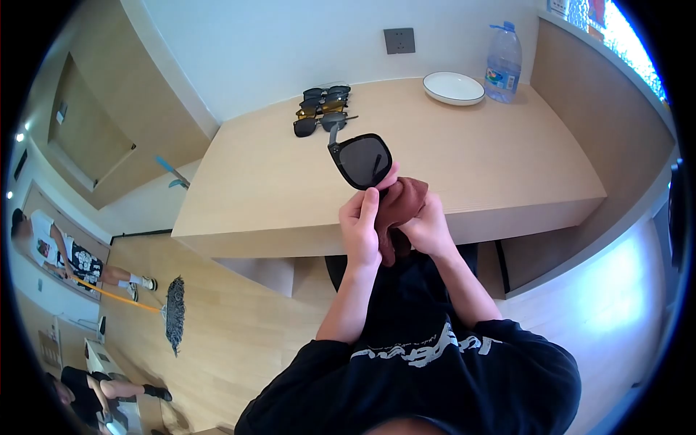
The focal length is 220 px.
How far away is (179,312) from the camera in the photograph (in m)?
1.132

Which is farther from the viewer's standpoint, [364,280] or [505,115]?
[505,115]

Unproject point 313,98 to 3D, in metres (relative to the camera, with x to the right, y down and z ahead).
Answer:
(-0.093, -0.337, 0.573)

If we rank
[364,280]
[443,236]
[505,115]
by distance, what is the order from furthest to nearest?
[505,115] > [364,280] > [443,236]

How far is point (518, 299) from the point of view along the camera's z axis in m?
0.770

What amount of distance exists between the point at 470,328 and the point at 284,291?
95.4 cm

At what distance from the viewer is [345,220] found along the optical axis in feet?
0.937

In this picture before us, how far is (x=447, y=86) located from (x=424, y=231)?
1.440 ft

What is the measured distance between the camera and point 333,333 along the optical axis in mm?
343

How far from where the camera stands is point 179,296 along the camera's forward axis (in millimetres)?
1193

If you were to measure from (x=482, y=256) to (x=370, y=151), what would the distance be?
111.8 centimetres

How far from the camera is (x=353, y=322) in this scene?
33.7cm

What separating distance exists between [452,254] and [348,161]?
0.197 m

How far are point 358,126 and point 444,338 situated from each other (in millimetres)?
468

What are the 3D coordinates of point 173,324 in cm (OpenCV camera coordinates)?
(-121.4, 76.0, 106.5)

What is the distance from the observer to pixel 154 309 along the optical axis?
3.630ft

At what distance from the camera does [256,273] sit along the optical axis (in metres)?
0.863

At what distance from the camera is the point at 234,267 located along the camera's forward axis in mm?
810

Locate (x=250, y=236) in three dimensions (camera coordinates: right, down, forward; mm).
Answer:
(-670, 140, 1460)

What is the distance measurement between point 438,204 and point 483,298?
0.189 metres

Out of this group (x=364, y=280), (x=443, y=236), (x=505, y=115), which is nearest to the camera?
(x=443, y=236)
